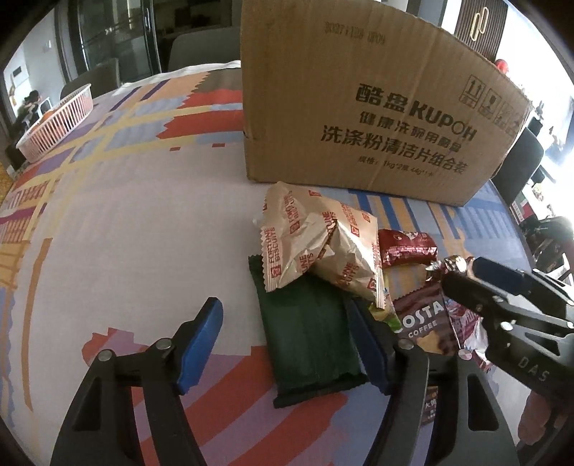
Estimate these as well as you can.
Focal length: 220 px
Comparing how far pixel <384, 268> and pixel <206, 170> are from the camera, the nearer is pixel <384, 268>.
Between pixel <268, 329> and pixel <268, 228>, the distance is 2 inches.
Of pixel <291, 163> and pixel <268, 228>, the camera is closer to pixel <268, 228>.
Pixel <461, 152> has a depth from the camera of 5 inches.
